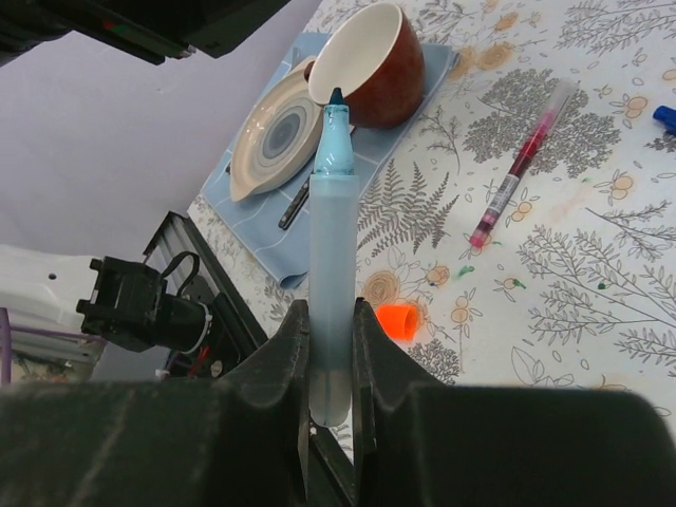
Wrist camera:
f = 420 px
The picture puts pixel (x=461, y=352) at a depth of 29.0 cm.
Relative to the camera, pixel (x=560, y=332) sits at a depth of 25.2 cm.
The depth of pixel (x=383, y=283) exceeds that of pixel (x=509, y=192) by 5.4 cm.
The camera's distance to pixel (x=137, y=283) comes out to 43.8 cm.
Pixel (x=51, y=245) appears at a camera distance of 67.2 cm.
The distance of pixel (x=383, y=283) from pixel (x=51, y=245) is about 59.9 cm.
